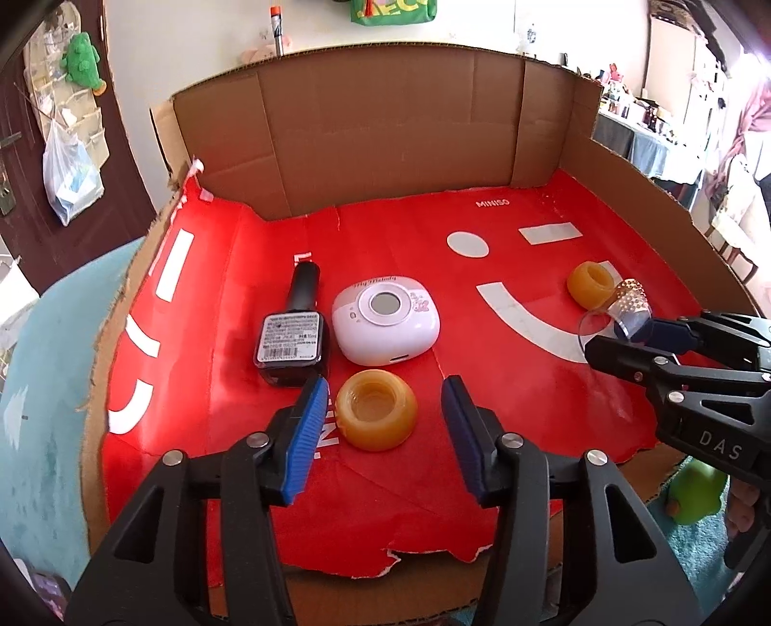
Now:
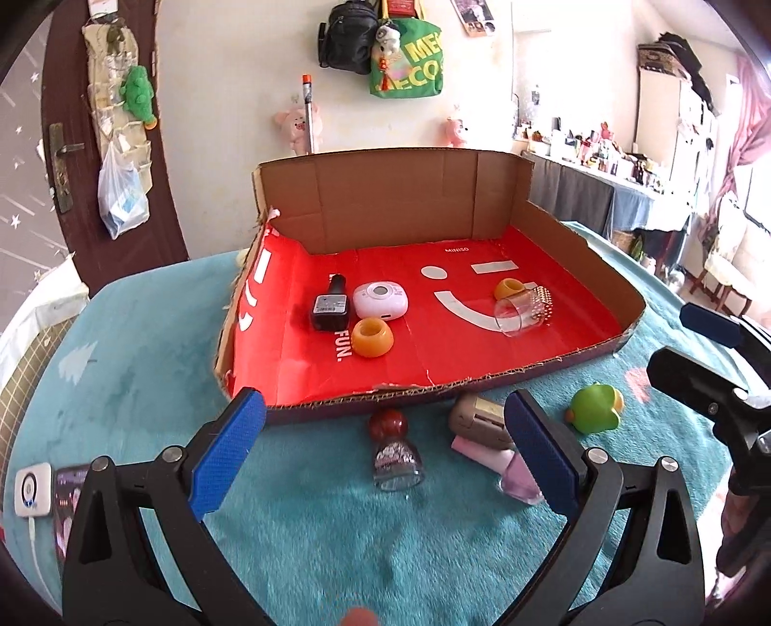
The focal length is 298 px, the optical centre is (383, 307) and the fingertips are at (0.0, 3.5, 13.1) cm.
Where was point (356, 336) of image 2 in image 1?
[345, 419]
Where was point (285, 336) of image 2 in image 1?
[213, 408]
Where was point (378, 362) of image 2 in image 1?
[392, 458]
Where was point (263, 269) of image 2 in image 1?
[177, 271]
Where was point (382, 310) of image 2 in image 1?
[393, 347]
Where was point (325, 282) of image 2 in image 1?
[287, 275]
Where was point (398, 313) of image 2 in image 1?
[423, 347]
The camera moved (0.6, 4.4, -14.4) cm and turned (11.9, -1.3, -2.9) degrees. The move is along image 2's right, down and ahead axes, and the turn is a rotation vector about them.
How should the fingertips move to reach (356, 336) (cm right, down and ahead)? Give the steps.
Match in image 1: (345, 419)
Lens distortion: small
Without the rotation = (345, 419) rotated by (-11.9, 1.3, 2.9) degrees = (340, 494)
Parallax in y = 494 − 336 = 158 px
Pixels from centre = 494 − 307 = 187 px
Depth = (focal length × move down − pixels from centre × move ahead) / parallax = (298 × 4.4 − 187 × (-14.4)) / 158 = (1311.2 − (-2692.8)) / 158 = 4004 / 158 = 25.3 cm
Right of the camera = (x − centre x) × depth / focal length = (356 − 383) × 25.3 / 298 = -2.3 cm
Down from the camera = (y − centre y) × depth / focal length = (336 − 307) × 25.3 / 298 = 2.5 cm
From the fingertips = (right, down, depth) − fingertips = (-2.3, 2.5, 25.3) − (0.0, 3.5, 13.1) = (-2.3, -1.0, 12.2) cm
If I closed now, would that point be between the fingertips? no
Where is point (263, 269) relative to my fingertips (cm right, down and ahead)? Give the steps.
Match in image 1: (177, 271)
Lens distortion: too large to triangulate
Estimated depth ≈ 29.6 cm
Right of the camera ≈ -12.6 cm
Down from the camera ≈ -4.0 cm
From the fingertips = (right, down, depth) − fingertips = (-12.6, -4.0, 29.6) − (0.0, 3.5, 13.1) = (-12.6, -7.5, 16.5) cm
If I closed now, would that point be between the fingertips? no
